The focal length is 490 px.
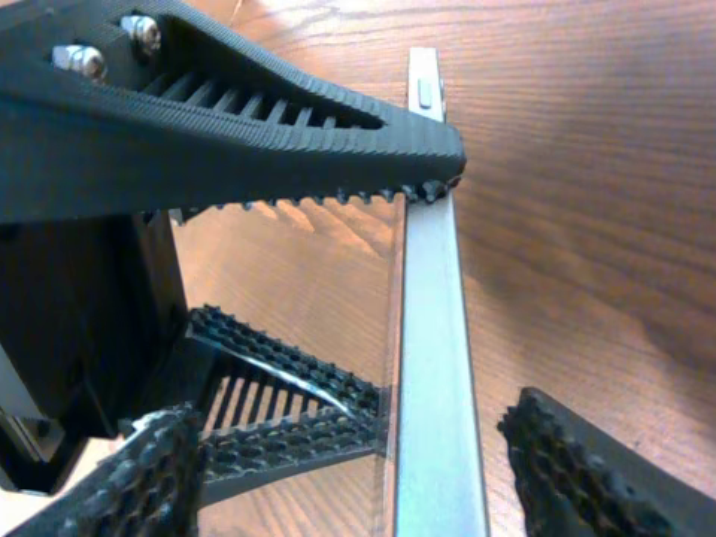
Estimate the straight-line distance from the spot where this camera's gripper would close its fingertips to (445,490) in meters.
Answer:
0.042

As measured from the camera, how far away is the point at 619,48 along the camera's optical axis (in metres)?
0.269

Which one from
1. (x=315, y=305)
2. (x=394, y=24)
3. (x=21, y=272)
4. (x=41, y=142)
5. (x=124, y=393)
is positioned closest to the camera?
(x=41, y=142)

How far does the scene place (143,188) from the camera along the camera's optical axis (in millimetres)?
69

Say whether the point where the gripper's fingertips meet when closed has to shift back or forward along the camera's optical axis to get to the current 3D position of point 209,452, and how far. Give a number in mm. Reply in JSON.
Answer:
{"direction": "forward", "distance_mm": 34}

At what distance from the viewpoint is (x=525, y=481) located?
3.28 inches

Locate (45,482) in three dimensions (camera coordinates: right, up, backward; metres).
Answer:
(-0.081, -0.055, -0.121)

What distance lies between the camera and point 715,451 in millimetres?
173

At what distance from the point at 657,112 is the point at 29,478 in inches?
11.37

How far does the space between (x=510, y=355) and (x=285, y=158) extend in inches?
7.55

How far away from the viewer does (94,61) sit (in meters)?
0.069

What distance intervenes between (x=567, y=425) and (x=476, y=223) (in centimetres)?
21.2

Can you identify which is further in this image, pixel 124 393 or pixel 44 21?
pixel 124 393

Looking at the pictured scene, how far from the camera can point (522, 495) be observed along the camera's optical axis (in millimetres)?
87

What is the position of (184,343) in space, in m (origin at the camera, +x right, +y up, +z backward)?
(-0.058, -0.025, -0.158)

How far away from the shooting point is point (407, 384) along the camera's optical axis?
0.065 m

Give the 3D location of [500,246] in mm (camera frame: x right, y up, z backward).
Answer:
(77, 12, -265)

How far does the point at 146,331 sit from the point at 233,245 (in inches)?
12.83

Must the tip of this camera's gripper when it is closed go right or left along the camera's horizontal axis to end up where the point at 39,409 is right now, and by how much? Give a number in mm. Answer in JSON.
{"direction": "left", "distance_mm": 58}

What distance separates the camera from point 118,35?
0.264 feet

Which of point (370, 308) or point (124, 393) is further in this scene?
point (370, 308)

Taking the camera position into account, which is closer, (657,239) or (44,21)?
(44,21)

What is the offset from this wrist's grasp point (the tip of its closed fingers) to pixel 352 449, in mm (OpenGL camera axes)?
(3, -15, -37)

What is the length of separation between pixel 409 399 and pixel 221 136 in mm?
45

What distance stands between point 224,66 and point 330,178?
0.038 metres

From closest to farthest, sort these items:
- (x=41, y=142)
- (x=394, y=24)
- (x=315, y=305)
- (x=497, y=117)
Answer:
1. (x=41, y=142)
2. (x=497, y=117)
3. (x=315, y=305)
4. (x=394, y=24)

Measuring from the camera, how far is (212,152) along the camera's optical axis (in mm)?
69
